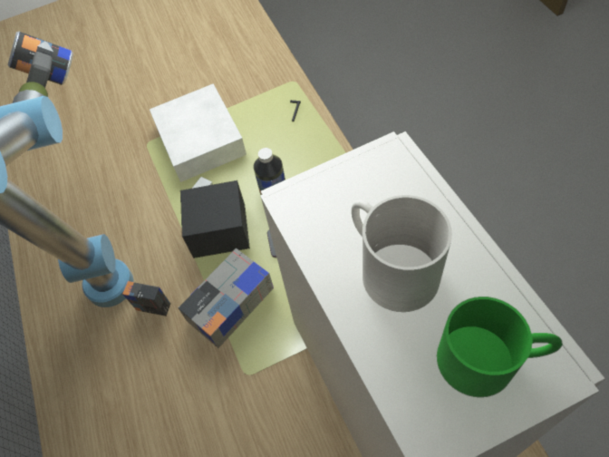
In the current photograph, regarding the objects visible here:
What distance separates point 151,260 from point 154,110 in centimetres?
40.1

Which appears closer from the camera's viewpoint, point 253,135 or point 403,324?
point 403,324

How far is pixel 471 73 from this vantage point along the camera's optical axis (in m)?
2.596

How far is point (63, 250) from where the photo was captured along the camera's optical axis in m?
0.976

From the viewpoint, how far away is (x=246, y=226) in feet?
4.145

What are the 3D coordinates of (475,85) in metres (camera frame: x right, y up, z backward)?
(0.754, 0.631, -2.557)

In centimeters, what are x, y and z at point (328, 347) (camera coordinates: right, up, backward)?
(3.3, -16.4, -78.4)

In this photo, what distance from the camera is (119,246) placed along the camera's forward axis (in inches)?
50.45

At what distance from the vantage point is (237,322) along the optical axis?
1.137m

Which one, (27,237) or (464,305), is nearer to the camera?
(464,305)

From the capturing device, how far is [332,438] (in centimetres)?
102.7

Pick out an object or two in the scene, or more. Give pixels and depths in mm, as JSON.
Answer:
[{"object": "can", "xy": [26, 53], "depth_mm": 1082}, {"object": "box", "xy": [198, 132], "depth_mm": 1354}, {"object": "bottle", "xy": [268, 170], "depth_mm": 1219}]

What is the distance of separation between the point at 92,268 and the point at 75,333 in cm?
18.2

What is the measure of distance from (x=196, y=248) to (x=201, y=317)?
0.592 feet

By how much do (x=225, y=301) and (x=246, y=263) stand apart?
0.091 meters

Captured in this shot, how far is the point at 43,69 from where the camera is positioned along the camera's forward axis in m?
0.996

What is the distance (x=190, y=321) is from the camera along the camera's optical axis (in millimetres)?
1119
